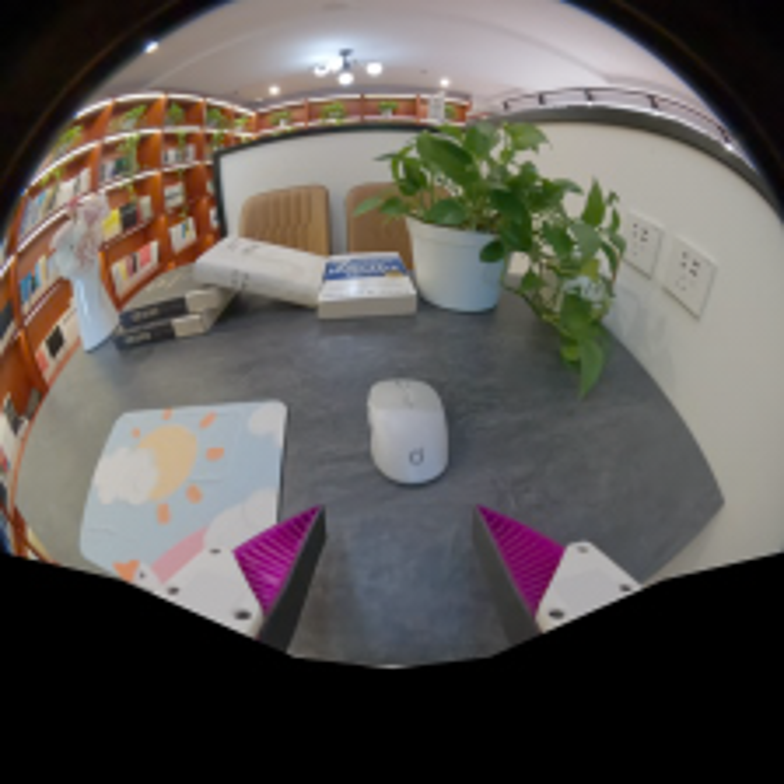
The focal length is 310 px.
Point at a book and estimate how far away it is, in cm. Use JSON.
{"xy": [355, 285], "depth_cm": 43.9}
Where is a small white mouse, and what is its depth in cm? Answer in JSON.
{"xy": [411, 442], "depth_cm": 22.6}
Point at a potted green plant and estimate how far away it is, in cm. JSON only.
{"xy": [470, 201], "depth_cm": 28.9}
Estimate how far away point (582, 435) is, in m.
0.27
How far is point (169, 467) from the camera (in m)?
0.23
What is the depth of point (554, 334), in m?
0.41
